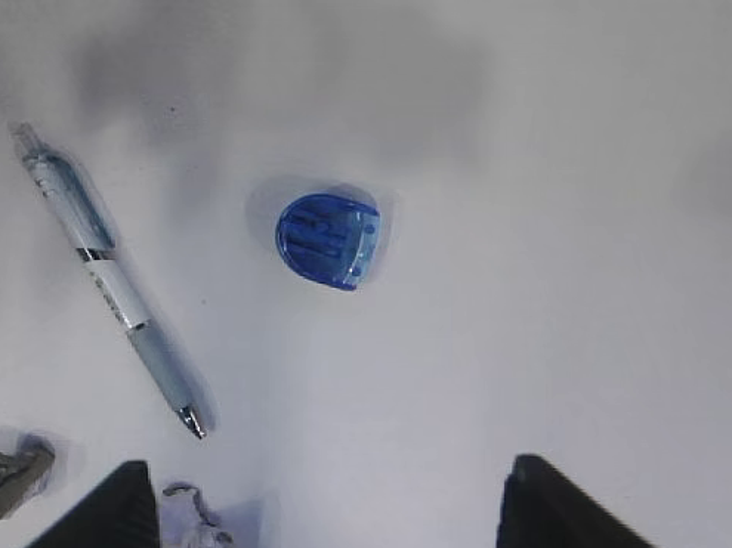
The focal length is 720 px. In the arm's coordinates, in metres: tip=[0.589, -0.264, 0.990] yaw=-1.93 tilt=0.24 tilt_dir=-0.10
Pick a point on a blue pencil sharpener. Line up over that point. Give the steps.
Blue pencil sharpener: pixel (330, 241)
Spot straight below the gripper: (343, 297)
Offset right in the picture ≈ -0.005 m
Offset up in the picture ≈ 0.025 m
Picture right, in the arm's axes = (cos(yaw), sin(yaw)) = (cos(-1.93), sin(-1.93)) = (-0.352, -0.936)
Picture up, in the arm's axes = (-sin(yaw), cos(yaw)) = (0.936, -0.352)
Move = offset right × picture right + offset up × picture up = -0.005 × (-0.352, -0.936) + 0.025 × (0.936, -0.352) = (0.025, -0.004) m
Target = tip + move = (0.589, -0.264) + (0.025, -0.004) = (0.614, -0.268) m
Distance to move = √(0.025² + (-0.004)²) = 0.025 m
Lined up already (within 0.02 m)? 0.025 ≥ 0.02, so no
